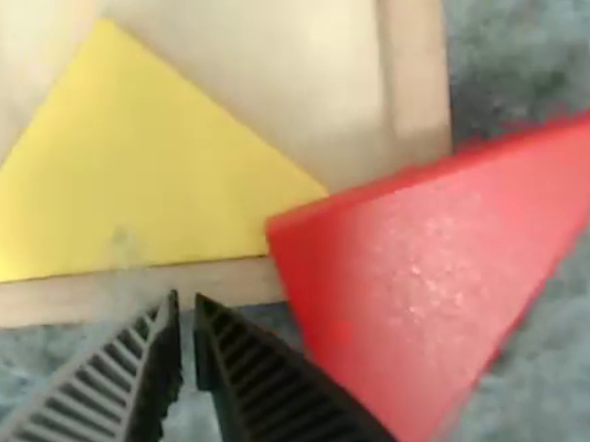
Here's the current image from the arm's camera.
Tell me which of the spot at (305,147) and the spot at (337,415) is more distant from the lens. the spot at (305,147)
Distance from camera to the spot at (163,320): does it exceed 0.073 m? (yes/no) Yes.
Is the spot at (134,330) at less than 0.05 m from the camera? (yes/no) No.
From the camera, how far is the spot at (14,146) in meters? The depth is 0.122 m.
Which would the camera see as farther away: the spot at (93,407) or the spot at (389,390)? My answer is the spot at (389,390).
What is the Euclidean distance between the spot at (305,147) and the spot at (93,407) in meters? Around 0.064 m, point to point.
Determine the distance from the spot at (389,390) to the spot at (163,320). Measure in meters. About 0.044 m, straight-line.
